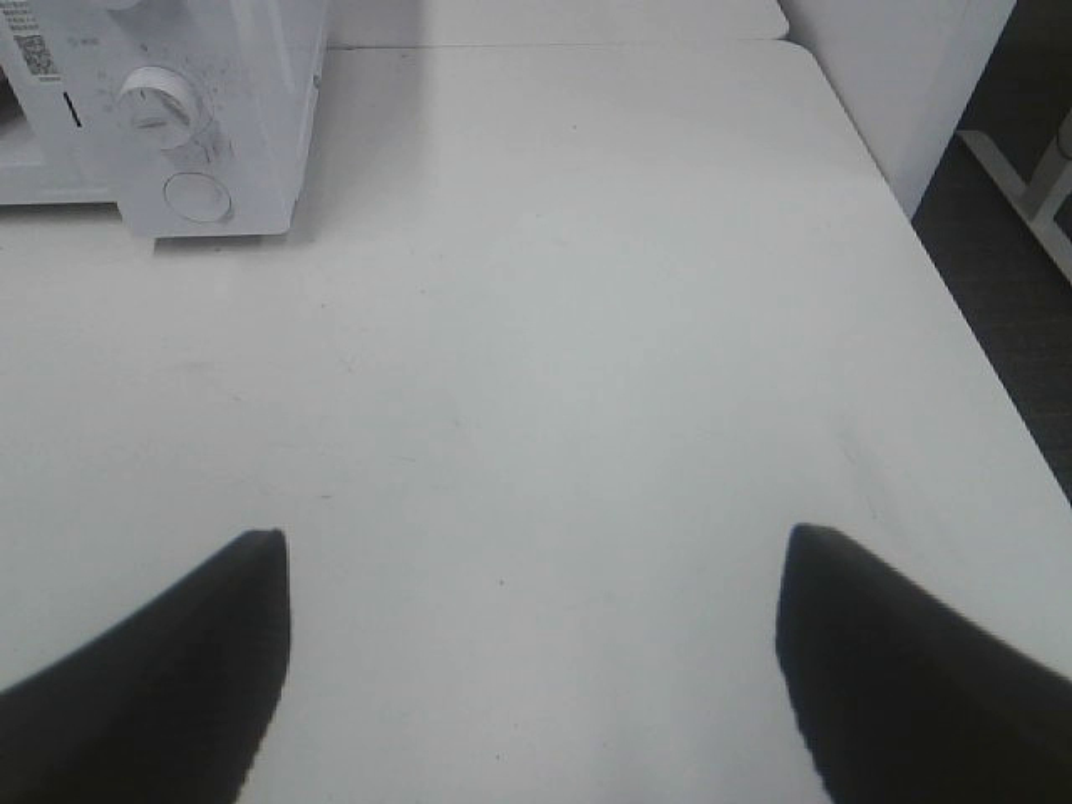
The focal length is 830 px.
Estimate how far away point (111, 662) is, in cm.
8.1
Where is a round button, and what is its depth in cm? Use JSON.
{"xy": [195, 196], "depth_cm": 48.6}
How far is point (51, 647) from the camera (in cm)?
35.7
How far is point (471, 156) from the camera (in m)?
0.60
